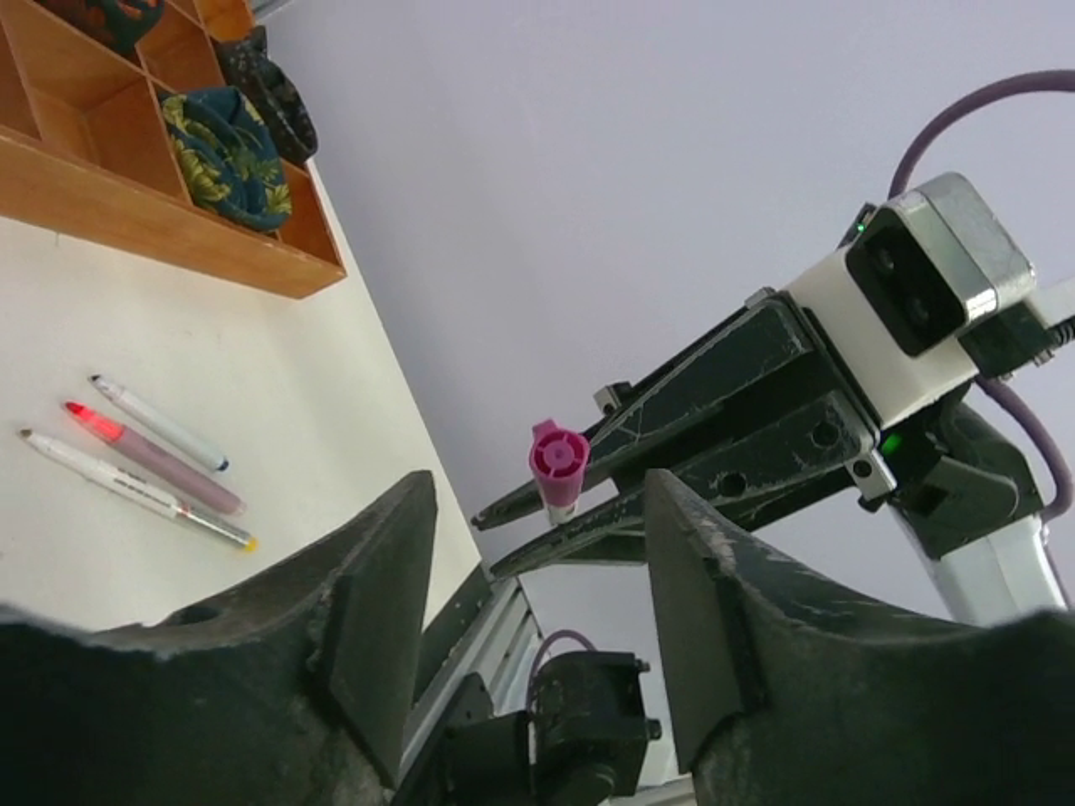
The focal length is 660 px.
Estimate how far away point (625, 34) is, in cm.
68.0
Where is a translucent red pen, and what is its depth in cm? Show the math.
Position in the image: (125, 440)
Edge pixels: (66, 404), (240, 512)
Size in the image = √((240 - 66)² + (512 - 404)²) = 205 px
True size ≈ 10.1 cm
Depth = focal length · true size / size in the image = 660 · 10.1 / 205 = 32.5 cm
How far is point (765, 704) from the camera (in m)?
0.067
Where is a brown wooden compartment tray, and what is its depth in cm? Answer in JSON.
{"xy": [76, 101], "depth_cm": 35.9}
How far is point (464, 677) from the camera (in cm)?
53.2
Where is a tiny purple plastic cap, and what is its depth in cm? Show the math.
Position in the image: (558, 454)
Edge pixels: (529, 460), (585, 467)
Size in the image = √((585 - 529)² + (467 - 460)²) = 56 px
True size ≈ 1.2 cm
Depth = focal length · true size / size in the image = 660 · 1.2 / 56 = 14.1 cm
